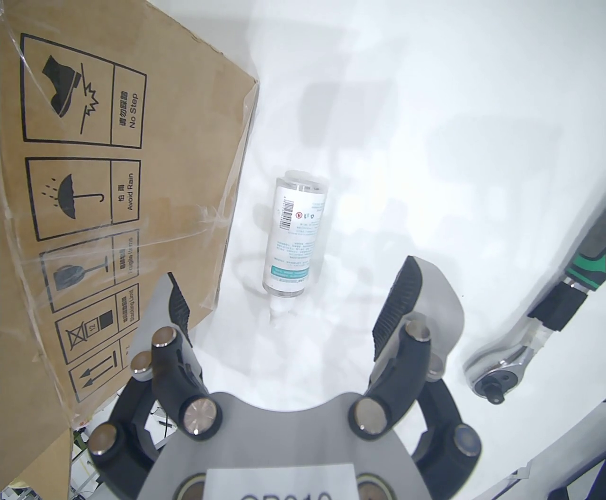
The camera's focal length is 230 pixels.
Between point <297, 71> and point <237, 253>, the one closer to the camera is point <297, 71>.
The printed label at <294, 233> appears at a camera distance of 17 centimetres.
The z-distance from the camera to point <90, 144> is 9 centimetres.
From where the picture was taken, point <326, 486> is about 5 centimetres away.
From the viewpoint of this photo, point <381, 115> is 16 centimetres away.
